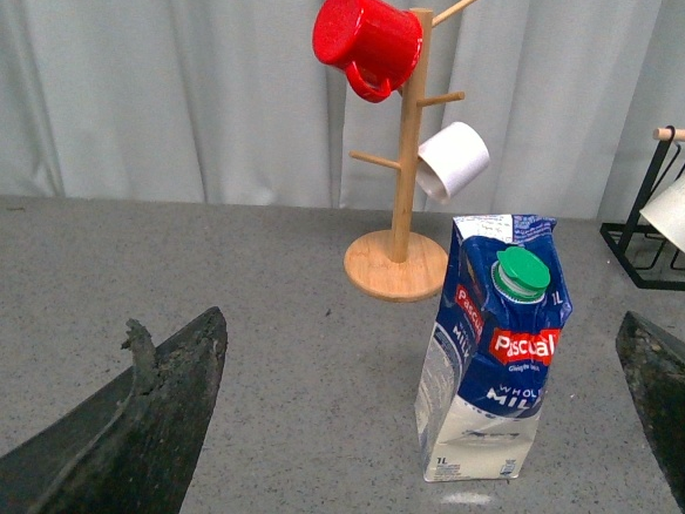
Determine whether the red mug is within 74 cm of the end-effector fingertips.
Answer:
yes
